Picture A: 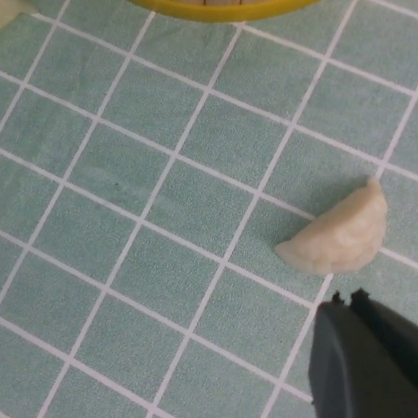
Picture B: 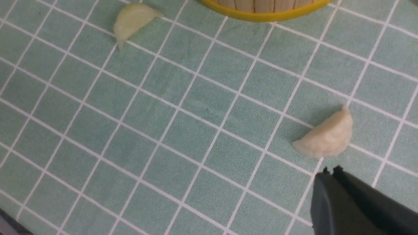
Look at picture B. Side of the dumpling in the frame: right.
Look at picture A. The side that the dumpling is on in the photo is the right.
